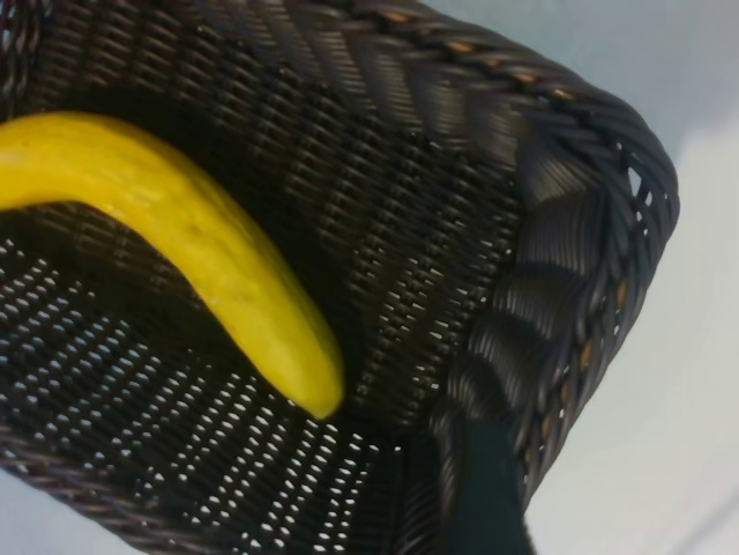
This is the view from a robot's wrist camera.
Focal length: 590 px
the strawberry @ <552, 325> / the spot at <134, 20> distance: Strawberry not found
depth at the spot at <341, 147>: 270mm
